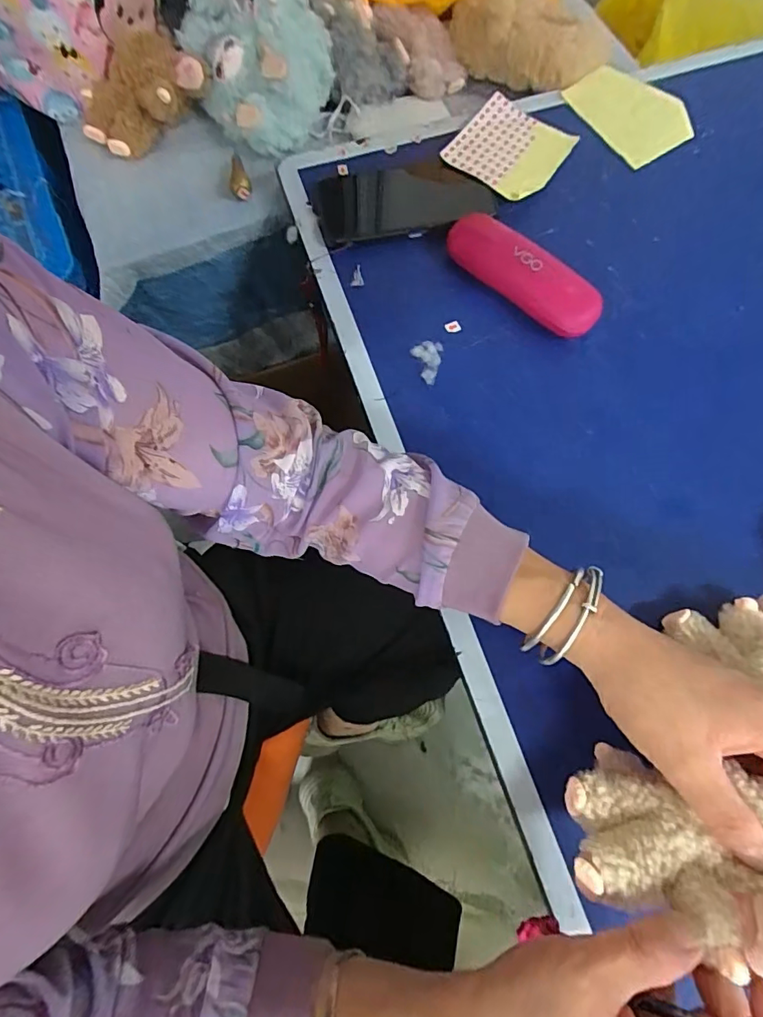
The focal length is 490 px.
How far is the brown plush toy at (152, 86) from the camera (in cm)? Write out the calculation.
Edges: (170, 39), (90, 140)
True size across the line of sight ≈ 13.2 cm
Size in pixels = √((170 - 90)² + (140 - 39)²) = 129 px
Distance = focal length · true size / size in pixels = 490 · 13.2 / 129 = 50.1 cm
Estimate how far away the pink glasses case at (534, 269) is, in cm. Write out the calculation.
Edges: (454, 224), (595, 325)
True size across the line of sight ≈ 15.4 cm
Size in pixels = √((595 - 454)² + (325 - 224)²) = 173 px
Distance = focal length · true size / size in pixels = 490 · 15.4 / 173 = 43.6 cm
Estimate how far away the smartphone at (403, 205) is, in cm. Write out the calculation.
Edges: (316, 221), (491, 191)
True size across the line of sight ≈ 17.0 cm
Size in pixels = √((491 - 316)² + (221 - 191)²) = 178 px
Distance = focal length · true size / size in pixels = 490 · 17.0 / 178 = 46.8 cm
